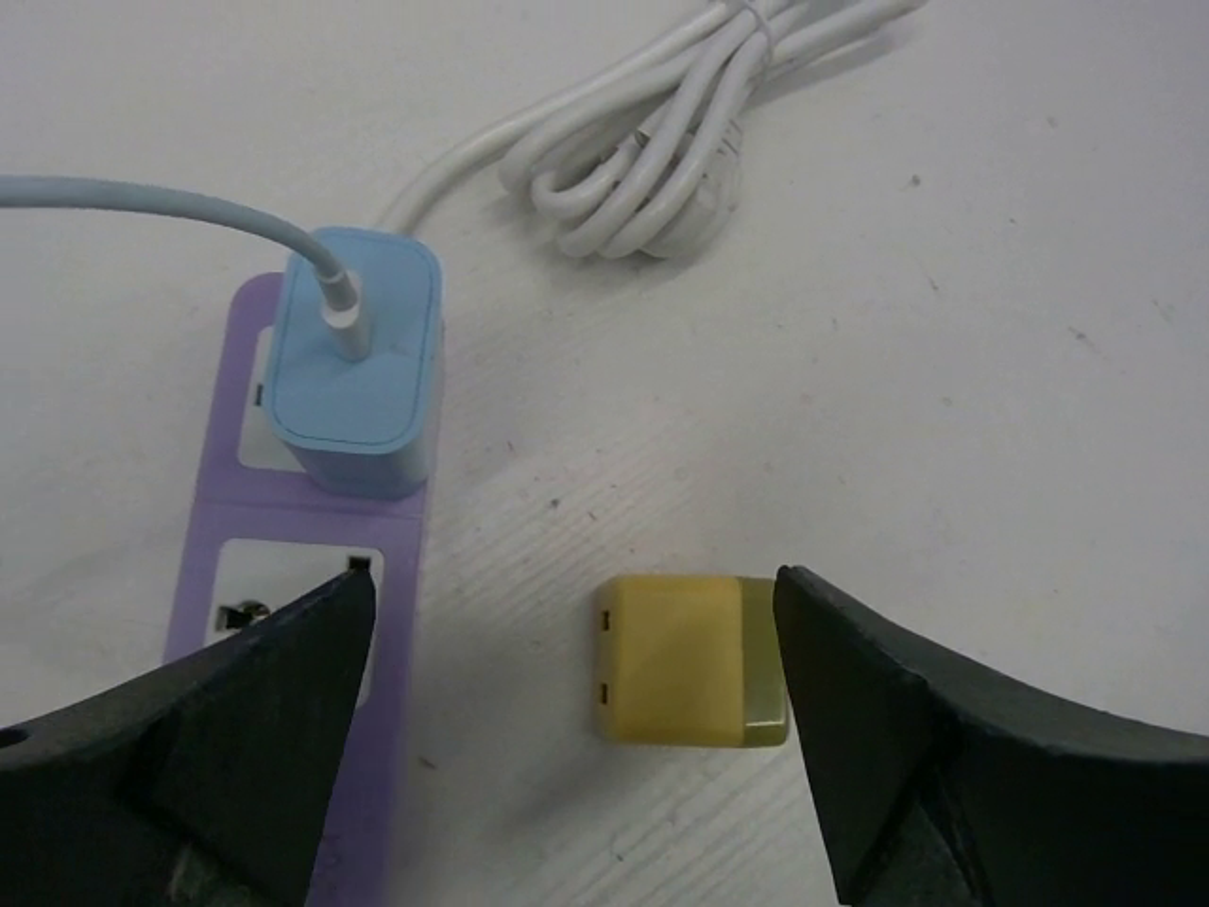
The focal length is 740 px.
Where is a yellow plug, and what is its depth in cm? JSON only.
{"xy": [690, 662], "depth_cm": 17.3}
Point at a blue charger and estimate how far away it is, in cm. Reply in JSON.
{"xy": [354, 359], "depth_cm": 12.7}
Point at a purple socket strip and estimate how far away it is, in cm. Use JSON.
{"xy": [237, 567], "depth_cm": 15.4}
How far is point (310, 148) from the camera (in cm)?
21.3
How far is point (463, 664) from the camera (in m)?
0.19
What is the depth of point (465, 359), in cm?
20.7
